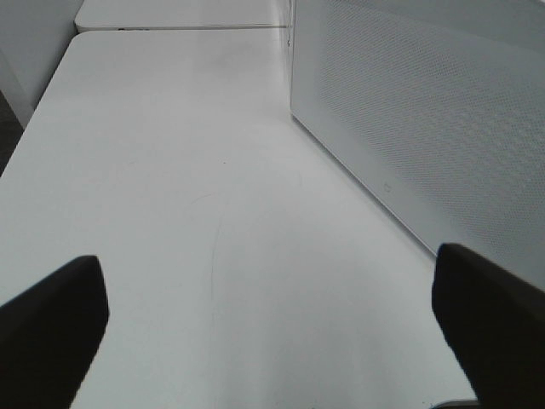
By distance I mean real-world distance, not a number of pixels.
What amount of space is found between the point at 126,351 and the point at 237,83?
391 mm

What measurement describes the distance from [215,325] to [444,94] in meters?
0.270

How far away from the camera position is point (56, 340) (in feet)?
0.315

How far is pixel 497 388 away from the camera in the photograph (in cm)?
9.4

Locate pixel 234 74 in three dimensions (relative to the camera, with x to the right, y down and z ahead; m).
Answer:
(-0.054, -0.165, 0.625)

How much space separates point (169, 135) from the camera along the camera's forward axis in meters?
0.539

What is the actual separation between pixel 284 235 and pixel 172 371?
0.539ft

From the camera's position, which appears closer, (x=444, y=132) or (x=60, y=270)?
(x=60, y=270)

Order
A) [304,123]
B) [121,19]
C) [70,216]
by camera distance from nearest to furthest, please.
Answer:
[70,216] < [304,123] < [121,19]

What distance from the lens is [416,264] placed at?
0.414m

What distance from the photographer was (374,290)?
0.395 metres

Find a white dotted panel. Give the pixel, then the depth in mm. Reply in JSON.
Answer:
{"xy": [426, 127], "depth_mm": 352}

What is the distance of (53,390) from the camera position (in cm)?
9.4

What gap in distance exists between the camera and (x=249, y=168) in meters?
0.500

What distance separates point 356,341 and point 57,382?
0.308 metres

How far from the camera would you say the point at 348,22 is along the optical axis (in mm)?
382

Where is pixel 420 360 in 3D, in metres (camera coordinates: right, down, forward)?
(0.125, 0.145, 0.354)

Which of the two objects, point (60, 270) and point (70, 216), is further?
point (70, 216)
